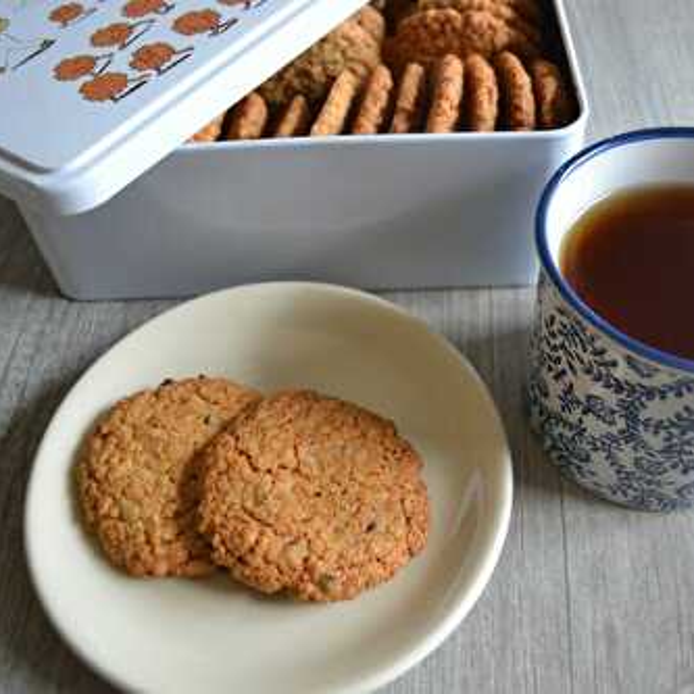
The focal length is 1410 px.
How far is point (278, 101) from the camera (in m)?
0.449
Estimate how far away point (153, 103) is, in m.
0.381
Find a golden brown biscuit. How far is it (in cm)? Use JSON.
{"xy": [313, 499], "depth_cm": 38.2}
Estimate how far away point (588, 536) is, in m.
0.396
